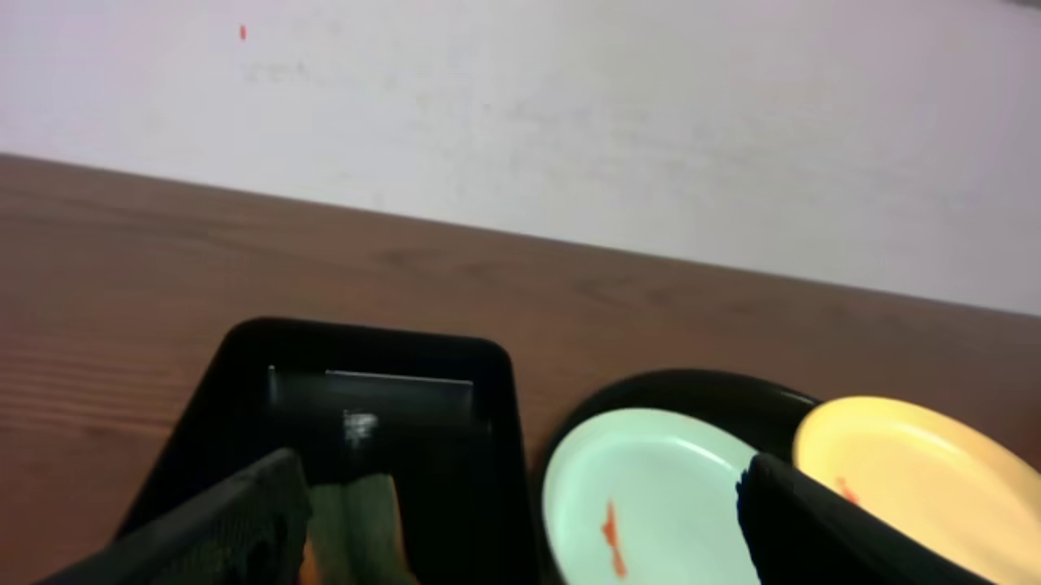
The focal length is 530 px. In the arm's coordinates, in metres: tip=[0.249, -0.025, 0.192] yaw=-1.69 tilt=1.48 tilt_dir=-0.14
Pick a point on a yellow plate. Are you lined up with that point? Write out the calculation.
Yellow plate: at (923, 472)
Going straight down, the gripper lands: below the image
Gap right in the image ~ 0.358 m
Gap up in the image ~ 0.208 m
Image right, in the arm's axes = (cos(yaw), sin(yaw)) = (cos(-1.69), sin(-1.69)) = (-0.119, -0.993)
Image up, in the arm's axes = (-sin(yaw), cos(yaw)) = (0.993, -0.119)
Move = gap right * image right + gap up * image up = 0.358 * (-0.119, -0.993) + 0.208 * (0.993, -0.119) = (0.164, -0.380) m
Target = tip + move = (0.249, -0.025) + (0.164, -0.380) = (0.413, -0.405) m
Length of the move = sqrt(0.164**2 + (-0.380)**2) = 0.414 m
Lined up (within 0.02 m)? 0.414 >= 0.02, so no
